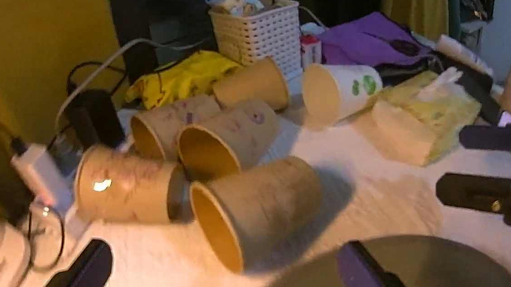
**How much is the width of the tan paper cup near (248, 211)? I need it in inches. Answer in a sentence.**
The tan paper cup near (248, 211) is approximately 2 in in width.

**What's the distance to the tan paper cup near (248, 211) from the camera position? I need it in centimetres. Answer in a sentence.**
The tan paper cup near (248, 211) sits 17 cm from the camera.

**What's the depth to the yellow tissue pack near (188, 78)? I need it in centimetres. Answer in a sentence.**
The yellow tissue pack near (188, 78) appears at a camera distance of 32 cm.

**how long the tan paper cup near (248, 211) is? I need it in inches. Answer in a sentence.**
Based on the photo, the length of the tan paper cup near (248, 211) is estimated at 4 in.

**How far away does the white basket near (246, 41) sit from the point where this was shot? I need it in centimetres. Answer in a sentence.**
The white basket near (246, 41) is at a depth of 33 cm.

